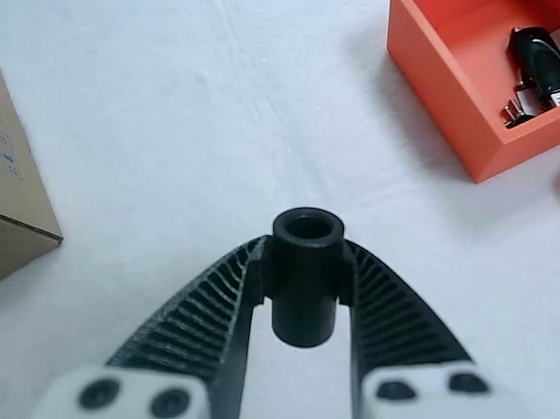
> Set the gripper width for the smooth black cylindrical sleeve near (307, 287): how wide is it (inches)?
0.8
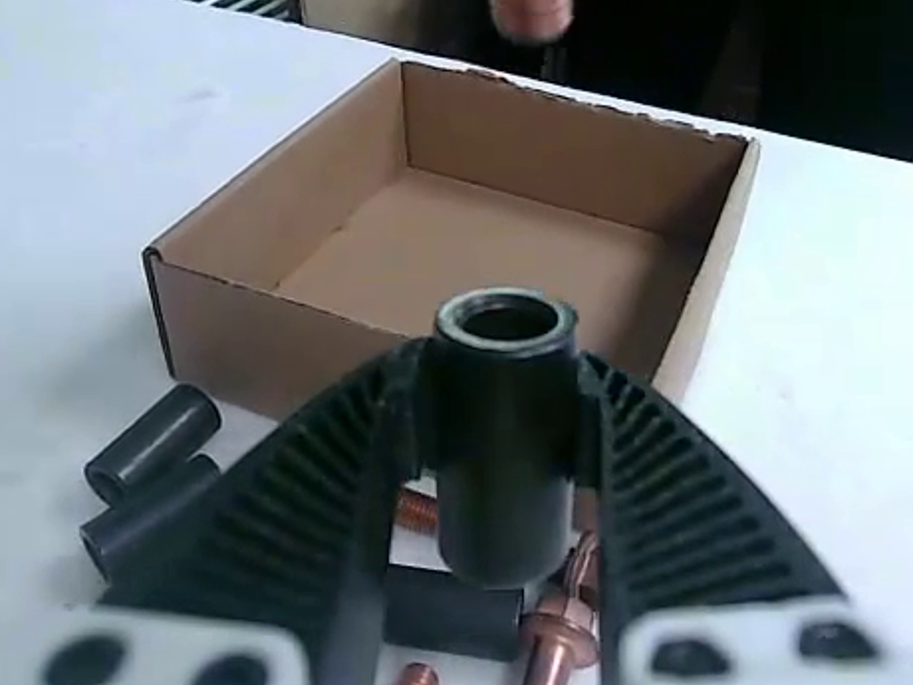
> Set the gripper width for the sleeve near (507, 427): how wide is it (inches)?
0.8
